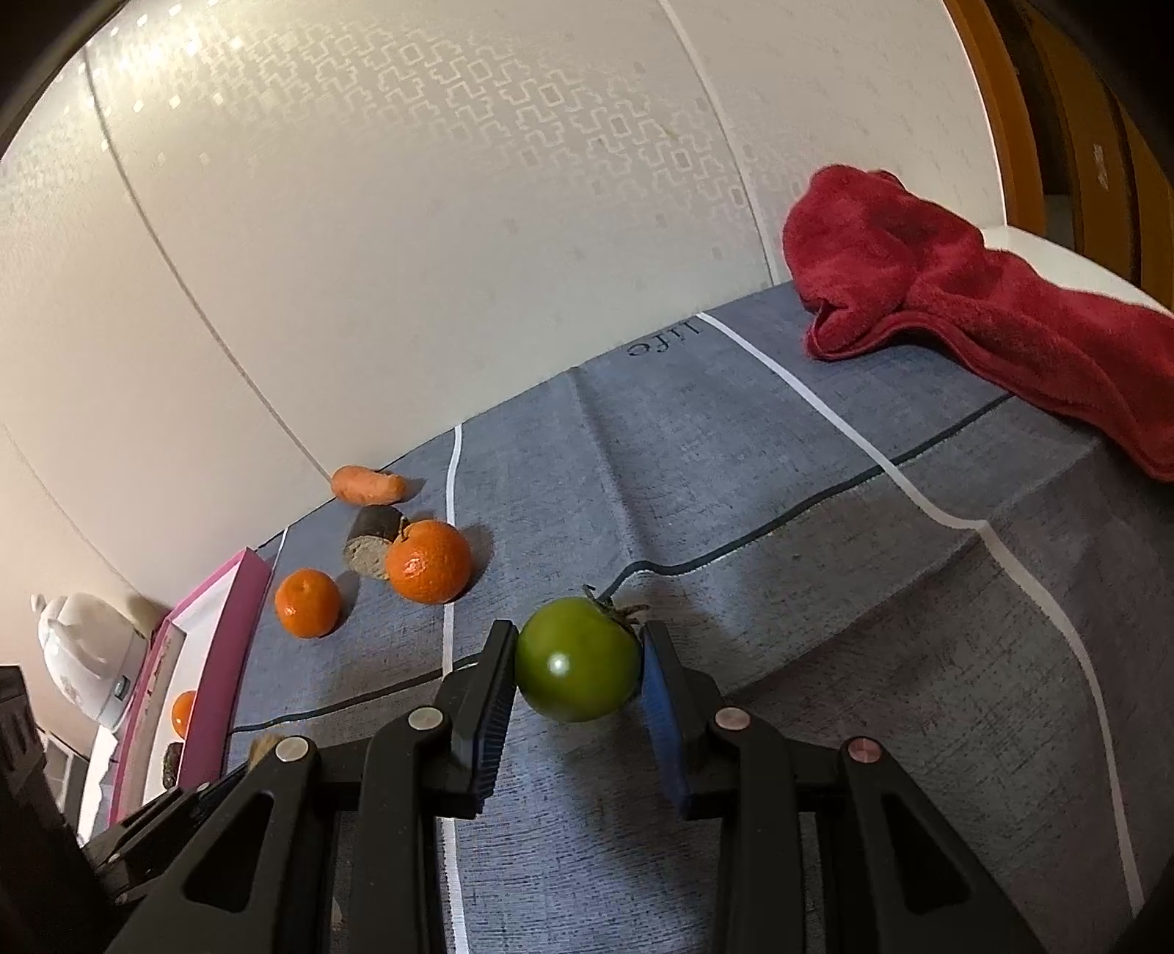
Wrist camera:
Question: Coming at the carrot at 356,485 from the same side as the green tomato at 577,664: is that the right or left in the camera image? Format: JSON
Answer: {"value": "right"}

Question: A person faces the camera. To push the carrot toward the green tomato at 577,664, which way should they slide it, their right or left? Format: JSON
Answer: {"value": "left"}

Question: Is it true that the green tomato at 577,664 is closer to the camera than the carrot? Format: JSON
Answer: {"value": "yes"}

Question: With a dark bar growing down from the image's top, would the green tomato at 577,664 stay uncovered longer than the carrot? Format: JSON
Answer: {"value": "yes"}

